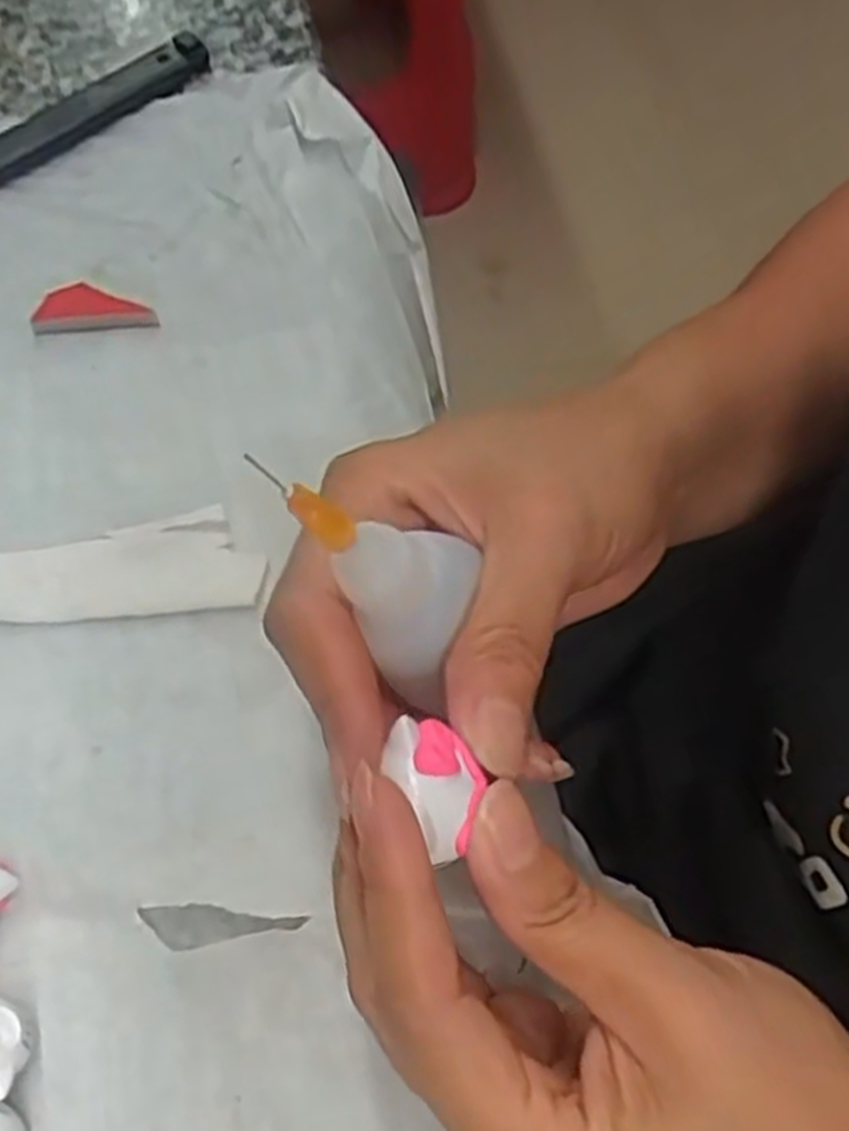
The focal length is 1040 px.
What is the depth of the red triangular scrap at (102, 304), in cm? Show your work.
Edge pixels: (30, 319), (155, 312)
True span ≈ 4.0 cm
Span in the image = √((155 - 30)² + (319 - 312)²) = 125 px
Distance = focal length · true span / span in the image = 1040 · 4.0 / 125 = 33.3 cm
